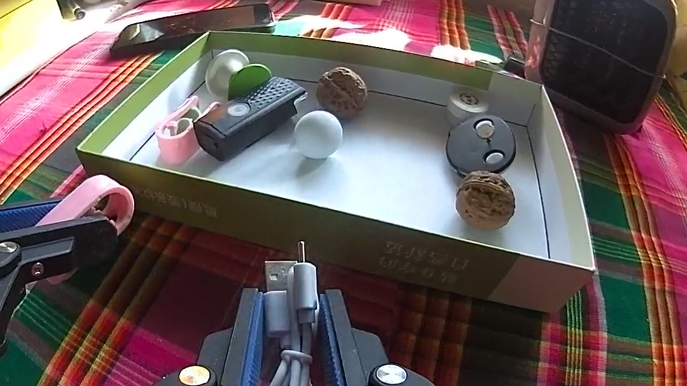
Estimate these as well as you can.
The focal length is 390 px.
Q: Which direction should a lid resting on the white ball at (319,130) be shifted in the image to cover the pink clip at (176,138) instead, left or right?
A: left
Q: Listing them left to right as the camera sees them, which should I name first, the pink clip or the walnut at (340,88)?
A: the pink clip
